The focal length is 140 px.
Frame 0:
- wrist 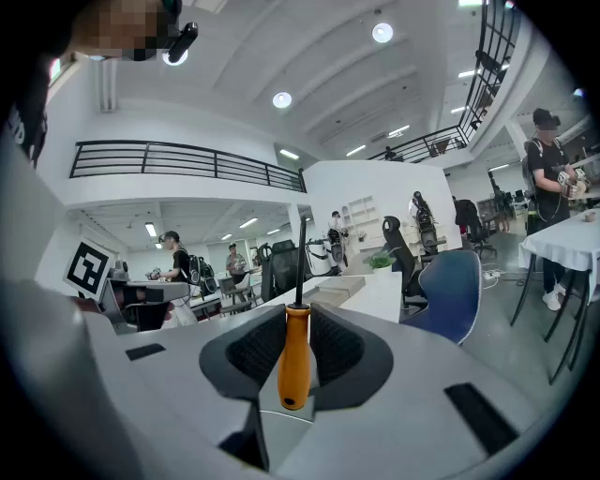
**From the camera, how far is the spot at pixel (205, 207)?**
329 centimetres.

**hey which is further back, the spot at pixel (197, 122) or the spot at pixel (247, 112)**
The spot at pixel (247, 112).

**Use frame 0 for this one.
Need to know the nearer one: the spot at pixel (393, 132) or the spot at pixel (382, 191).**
The spot at pixel (382, 191).

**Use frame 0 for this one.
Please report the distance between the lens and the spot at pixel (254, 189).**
326 centimetres.

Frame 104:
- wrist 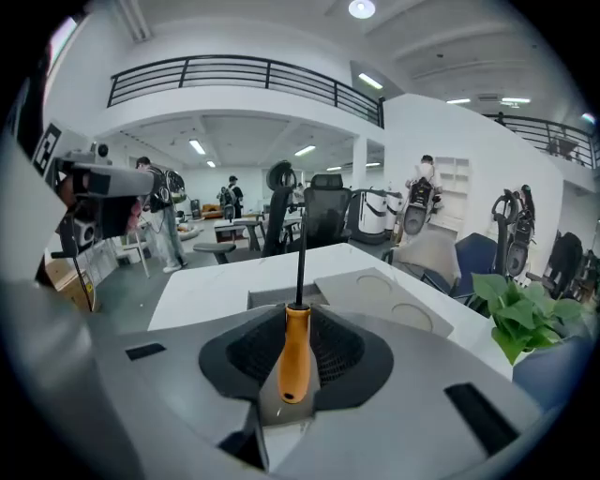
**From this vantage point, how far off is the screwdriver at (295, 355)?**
10 centimetres.

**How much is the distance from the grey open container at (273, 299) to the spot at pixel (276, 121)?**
358 centimetres.

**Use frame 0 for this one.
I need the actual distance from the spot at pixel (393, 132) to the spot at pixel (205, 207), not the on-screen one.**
836 centimetres.

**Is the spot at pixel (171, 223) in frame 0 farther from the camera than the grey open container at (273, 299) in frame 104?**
Yes.

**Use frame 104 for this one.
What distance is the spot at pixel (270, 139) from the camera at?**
350 centimetres.

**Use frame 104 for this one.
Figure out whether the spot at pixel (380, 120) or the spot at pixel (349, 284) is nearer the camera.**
The spot at pixel (349, 284).

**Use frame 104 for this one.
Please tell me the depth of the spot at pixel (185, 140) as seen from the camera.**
267 centimetres.

